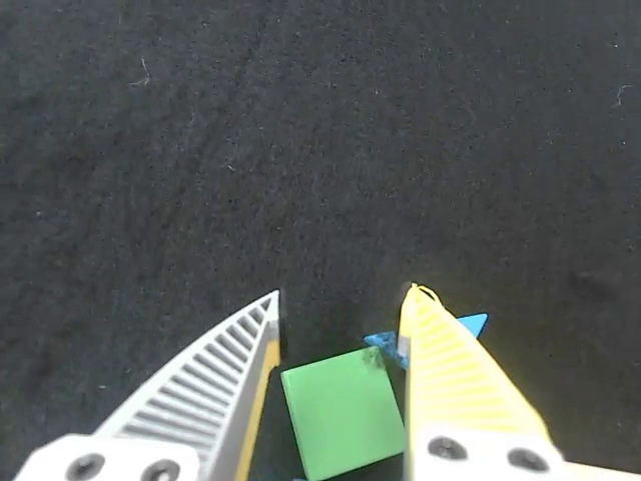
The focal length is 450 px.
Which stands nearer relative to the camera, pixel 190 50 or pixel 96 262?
pixel 96 262

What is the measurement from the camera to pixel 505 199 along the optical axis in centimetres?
19.7

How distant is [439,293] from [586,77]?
5.55 inches

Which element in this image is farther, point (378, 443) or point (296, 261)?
point (296, 261)

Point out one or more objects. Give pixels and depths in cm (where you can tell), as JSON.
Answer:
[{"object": "green square", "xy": [341, 411], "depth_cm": 14.9}, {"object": "light blue triangle", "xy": [471, 323]}]

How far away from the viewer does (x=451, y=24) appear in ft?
0.739

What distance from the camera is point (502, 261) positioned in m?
0.188

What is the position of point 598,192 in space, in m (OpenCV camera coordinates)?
(0.130, -0.019, 0.206)

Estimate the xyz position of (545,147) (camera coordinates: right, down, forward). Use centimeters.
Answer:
(10.8, -4.0, 20.9)

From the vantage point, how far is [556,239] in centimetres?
19.5

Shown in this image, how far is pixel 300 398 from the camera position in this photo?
14.9 cm

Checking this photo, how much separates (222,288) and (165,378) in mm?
70

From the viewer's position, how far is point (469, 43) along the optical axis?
0.731 feet

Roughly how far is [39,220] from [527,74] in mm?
223

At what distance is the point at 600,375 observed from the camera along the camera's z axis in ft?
0.585

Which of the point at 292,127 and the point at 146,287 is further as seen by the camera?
the point at 292,127

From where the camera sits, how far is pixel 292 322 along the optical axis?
0.167 m

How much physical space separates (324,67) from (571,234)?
13.0 cm
